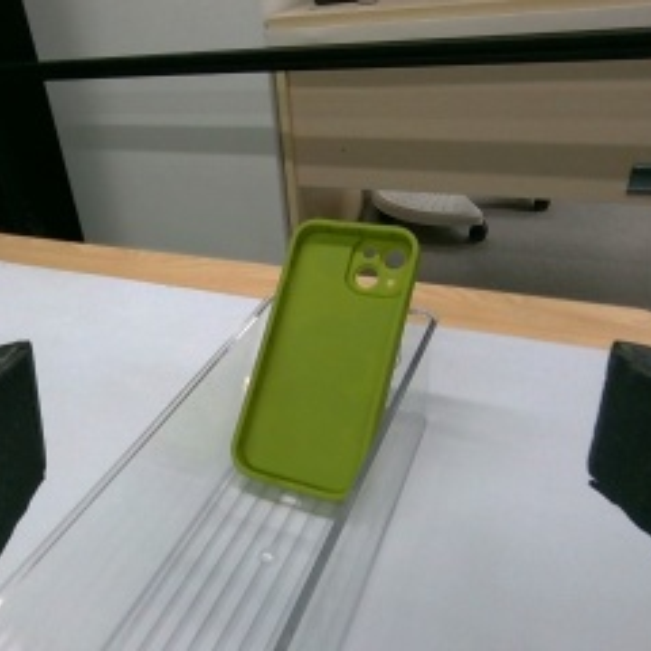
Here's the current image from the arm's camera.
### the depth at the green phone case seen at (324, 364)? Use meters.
I'd say 0.327 m.

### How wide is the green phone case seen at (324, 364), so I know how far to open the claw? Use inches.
I'd estimate 3.0 in.

